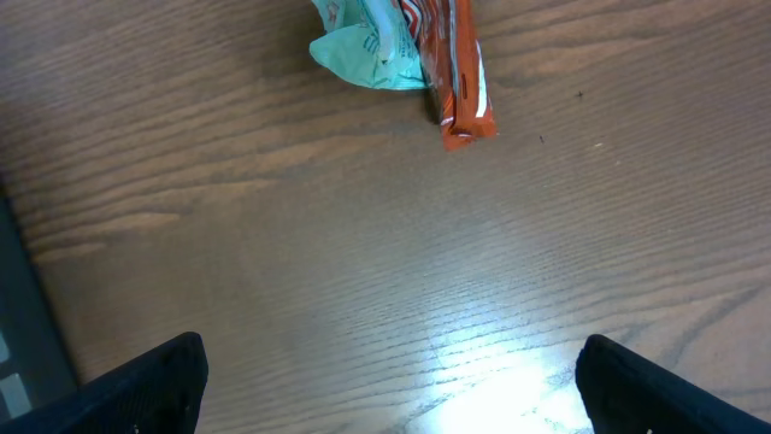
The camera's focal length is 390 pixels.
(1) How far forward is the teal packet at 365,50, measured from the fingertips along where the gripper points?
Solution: 17.2cm
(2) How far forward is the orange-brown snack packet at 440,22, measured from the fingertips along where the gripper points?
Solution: 19.2cm
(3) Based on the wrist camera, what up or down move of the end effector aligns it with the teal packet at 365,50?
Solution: up by 6.0cm
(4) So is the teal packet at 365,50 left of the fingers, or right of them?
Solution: left
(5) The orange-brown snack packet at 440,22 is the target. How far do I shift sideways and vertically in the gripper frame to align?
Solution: right by 3.2cm; up by 7.5cm
